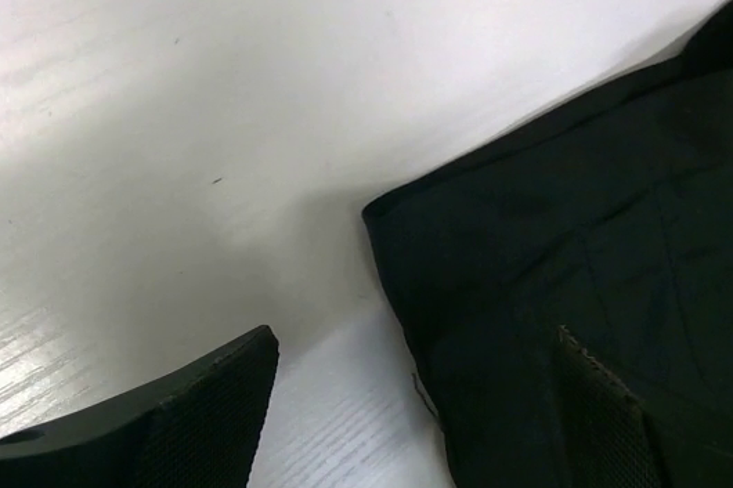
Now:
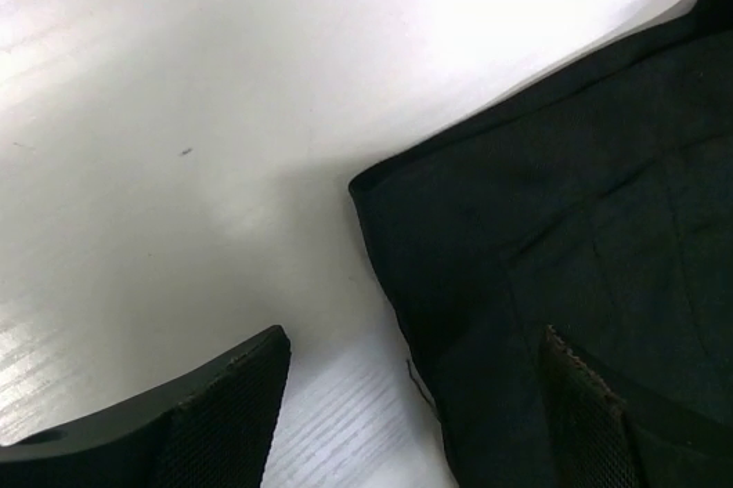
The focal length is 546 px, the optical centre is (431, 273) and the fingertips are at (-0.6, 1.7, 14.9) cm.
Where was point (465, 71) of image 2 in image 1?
[469, 108]
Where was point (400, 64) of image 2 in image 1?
[410, 102]
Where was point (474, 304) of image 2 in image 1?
[477, 322]
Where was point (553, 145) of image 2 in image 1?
[551, 176]
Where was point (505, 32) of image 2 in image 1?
[506, 73]
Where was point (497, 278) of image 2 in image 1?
[498, 298]
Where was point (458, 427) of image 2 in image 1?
[461, 438]
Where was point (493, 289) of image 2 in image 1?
[494, 309]
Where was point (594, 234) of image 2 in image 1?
[589, 258]
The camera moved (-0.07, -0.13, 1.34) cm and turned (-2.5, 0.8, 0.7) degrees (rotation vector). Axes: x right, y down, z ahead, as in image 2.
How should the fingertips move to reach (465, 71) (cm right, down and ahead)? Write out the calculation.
Match in image 1: (469, 108)
Lens distortion: small, but the parallax is too slight for a reliable depth
Depth by eye ≈ 16.7 cm
Right of the camera = (x - centre x) * depth / focal length = (465 - 431) * 16.7 / 546 = 1.0 cm
Down from the camera = (y - centre y) * depth / focal length = (71 - 273) * 16.7 / 546 = -6.2 cm
From the fingertips = (right, down, depth) - fingertips = (1.0, -6.2, 16.7) - (-0.6, 1.7, 14.9) = (1.6, -7.9, 1.8) cm
Between the fingers? no
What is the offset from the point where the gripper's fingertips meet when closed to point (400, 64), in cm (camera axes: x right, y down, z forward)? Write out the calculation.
Match in image 1: (410, 102)
Lens distortion: small
Without the rotation = (410, 102) rotated by (2.5, -0.8, -0.7) degrees = (400, 76)
Disparity in y = 76 - 64 = 12 px
Pixels from centre = 76 - 273 = -197 px
Depth = (focal length * move down - pixels from centre * move ahead) / disparity = (546 * (-0.13) - (-197) * 1.34) / 12 = (-70.98 - (-263.98)) / 12 = 193 / 12 = 16.1 cm
Right of the camera = (x - centre x) * depth / focal length = (400 - 431) * 16.1 / 546 = -0.9 cm
Down from the camera = (y - centre y) * depth / focal length = (64 - 273) * 16.1 / 546 = -6.2 cm
From the fingertips = (right, down, depth) - fingertips = (-0.9, -6.2, 16.1) - (-0.6, 1.7, 14.9) = (-0.3, -7.9, 1.2) cm
Between the fingers? no
